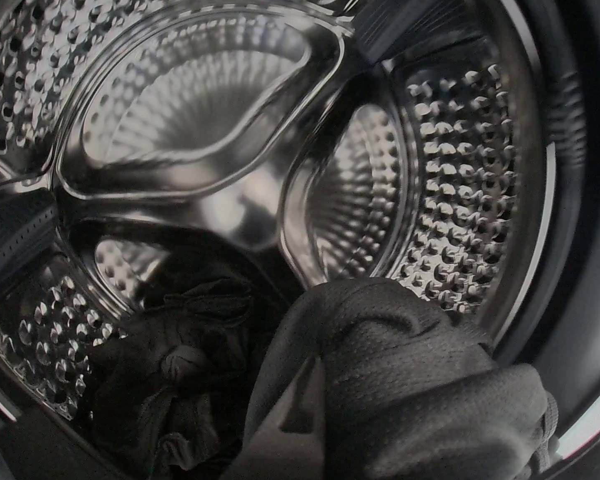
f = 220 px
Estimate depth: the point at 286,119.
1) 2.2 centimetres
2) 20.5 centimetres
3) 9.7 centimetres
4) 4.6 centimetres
2

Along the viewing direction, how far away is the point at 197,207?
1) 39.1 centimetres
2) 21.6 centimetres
2

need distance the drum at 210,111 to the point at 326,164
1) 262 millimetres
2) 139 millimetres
2

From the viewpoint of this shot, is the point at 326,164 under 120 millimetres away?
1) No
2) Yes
1

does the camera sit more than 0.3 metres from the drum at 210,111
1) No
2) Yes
1

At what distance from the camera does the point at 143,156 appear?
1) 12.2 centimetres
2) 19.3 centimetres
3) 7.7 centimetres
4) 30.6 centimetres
2

